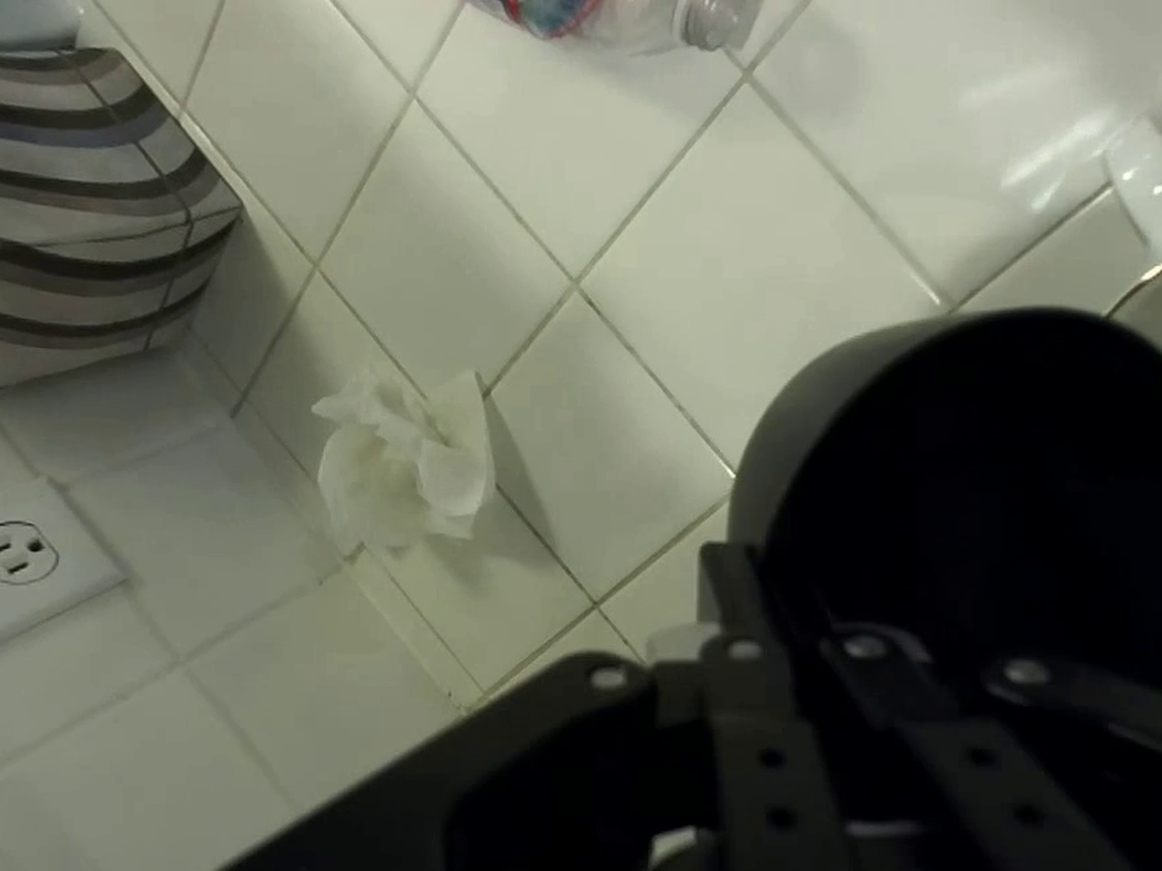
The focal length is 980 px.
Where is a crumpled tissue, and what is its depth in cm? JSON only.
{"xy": [407, 462], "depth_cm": 49.0}
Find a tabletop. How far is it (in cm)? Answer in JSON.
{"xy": [774, 296], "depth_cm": 37.7}
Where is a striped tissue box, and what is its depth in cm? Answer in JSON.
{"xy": [79, 221], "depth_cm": 44.5}
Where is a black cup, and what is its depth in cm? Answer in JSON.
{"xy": [981, 510], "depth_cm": 20.6}
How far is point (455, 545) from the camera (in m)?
0.523
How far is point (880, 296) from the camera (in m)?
0.356
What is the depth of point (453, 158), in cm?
43.2
